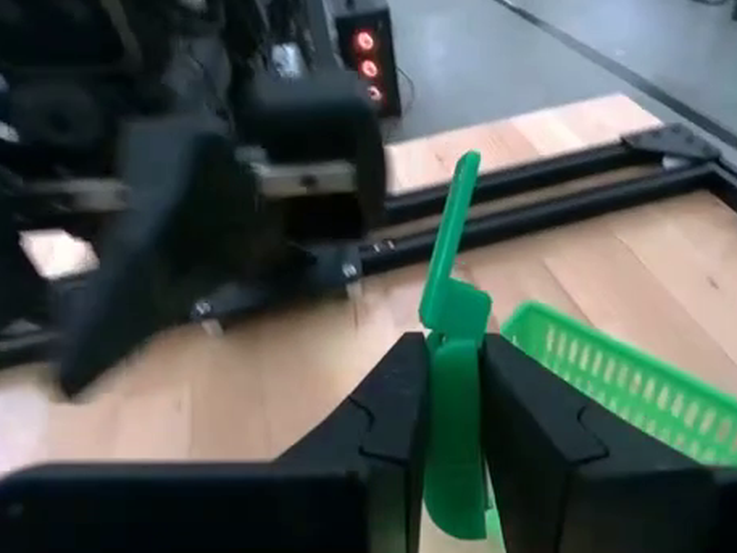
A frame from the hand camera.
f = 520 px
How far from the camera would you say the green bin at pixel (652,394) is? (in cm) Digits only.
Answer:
25.1
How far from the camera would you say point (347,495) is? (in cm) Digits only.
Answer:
3.5
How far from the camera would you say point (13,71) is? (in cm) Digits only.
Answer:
16.1
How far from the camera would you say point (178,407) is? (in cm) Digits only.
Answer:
34.8
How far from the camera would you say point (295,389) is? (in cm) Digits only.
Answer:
34.2
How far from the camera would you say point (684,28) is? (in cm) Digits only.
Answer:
263.6
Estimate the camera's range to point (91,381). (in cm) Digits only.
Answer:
11.5
